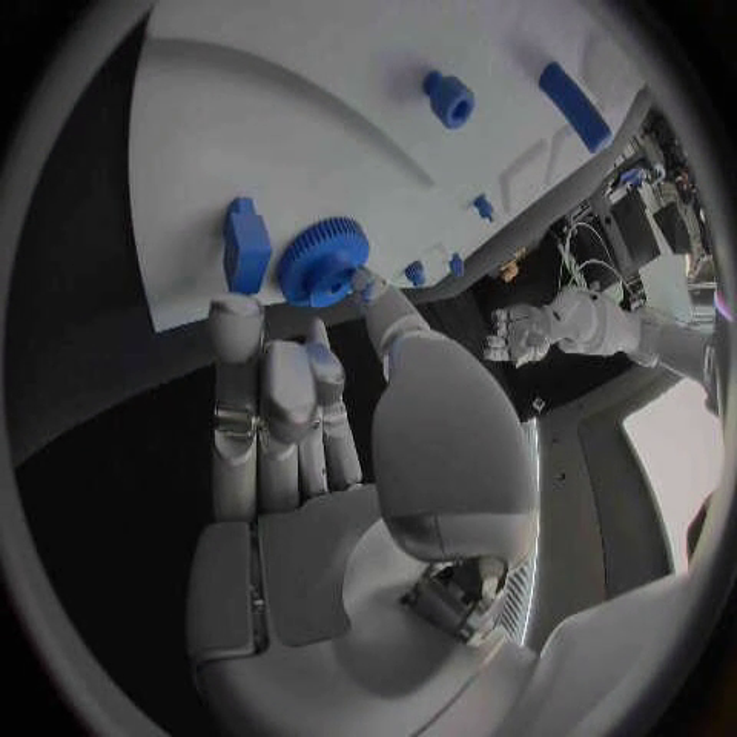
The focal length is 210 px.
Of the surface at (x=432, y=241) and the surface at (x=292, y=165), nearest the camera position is the surface at (x=292, y=165).
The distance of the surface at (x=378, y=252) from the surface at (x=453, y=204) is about 7.3 cm.
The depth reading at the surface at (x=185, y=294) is 7.5 cm.
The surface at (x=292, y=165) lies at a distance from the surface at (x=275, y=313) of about 11.3 cm.
